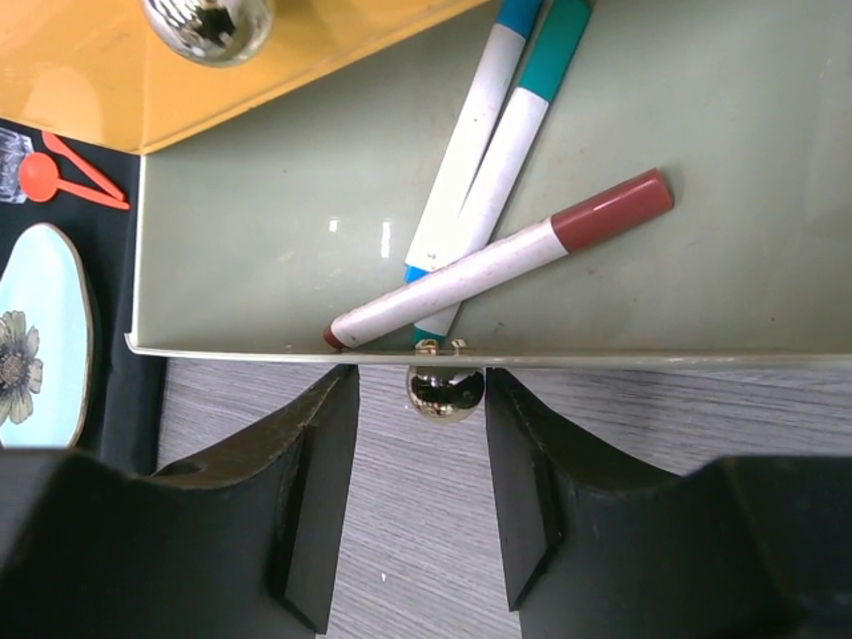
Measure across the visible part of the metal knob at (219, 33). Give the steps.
Real size ≈ 1.9 cm
Edges: (156, 33), (269, 33)
Apparent size = 269 − 156 = 113 px
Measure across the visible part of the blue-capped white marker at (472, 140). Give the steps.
Real size ≈ 1.3 cm
Edges: (453, 132), (486, 146)
Apparent size = √((486 − 453)² + (146 − 132)²) = 36 px
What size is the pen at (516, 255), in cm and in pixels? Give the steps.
Real size ≈ 11.7 cm
Edges: (328, 343), (666, 187)
Apparent size = √((666 − 328)² + (343 − 187)²) = 372 px
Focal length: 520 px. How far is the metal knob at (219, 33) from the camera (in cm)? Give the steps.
Depth = focal length × real size ÷ apparent size = 520 × 1.9 ÷ 113 = 8.7 cm
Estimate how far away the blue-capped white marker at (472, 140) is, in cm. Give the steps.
Depth = focal length × real size ÷ apparent size = 520 × 1.3 ÷ 36 = 18.8 cm
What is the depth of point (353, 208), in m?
0.21
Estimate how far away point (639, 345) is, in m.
0.15
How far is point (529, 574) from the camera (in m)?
0.09
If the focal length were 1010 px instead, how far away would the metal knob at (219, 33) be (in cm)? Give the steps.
Depth = focal length × real size ÷ apparent size = 1010 × 1.9 ÷ 113 = 17.0 cm
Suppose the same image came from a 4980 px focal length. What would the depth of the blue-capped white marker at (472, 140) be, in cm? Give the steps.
Depth = focal length × real size ÷ apparent size = 4980 × 1.3 ÷ 36 = 179.8 cm
